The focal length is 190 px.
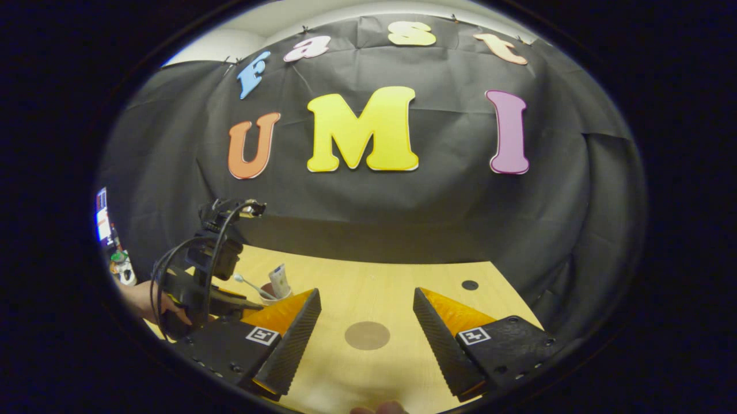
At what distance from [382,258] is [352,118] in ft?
1.691

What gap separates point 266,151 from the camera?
22.26 inches

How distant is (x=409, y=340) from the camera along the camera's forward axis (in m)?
0.277

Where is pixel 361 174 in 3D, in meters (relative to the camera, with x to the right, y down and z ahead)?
(-0.026, -0.127, 0.532)

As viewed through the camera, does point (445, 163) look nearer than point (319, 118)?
Yes

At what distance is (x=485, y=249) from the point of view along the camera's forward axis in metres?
0.518

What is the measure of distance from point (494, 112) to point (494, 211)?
34.8 centimetres

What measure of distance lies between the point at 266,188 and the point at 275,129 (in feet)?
0.829

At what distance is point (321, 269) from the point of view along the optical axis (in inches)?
21.37

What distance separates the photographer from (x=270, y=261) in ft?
1.861

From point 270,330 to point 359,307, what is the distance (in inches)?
14.39

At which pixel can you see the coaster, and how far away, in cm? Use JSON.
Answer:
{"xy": [367, 335], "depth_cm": 29.5}

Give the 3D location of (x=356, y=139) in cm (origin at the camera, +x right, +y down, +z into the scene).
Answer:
(-4.1, -24.9, 51.3)

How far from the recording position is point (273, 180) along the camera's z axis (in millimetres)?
582

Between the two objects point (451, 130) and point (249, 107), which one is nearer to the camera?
point (451, 130)

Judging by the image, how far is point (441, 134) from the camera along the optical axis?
45.2 cm

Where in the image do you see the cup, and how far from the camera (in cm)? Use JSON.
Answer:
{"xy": [270, 290], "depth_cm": 31.8}

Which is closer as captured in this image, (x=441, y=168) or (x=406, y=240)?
(x=441, y=168)

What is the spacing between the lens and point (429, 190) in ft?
1.619
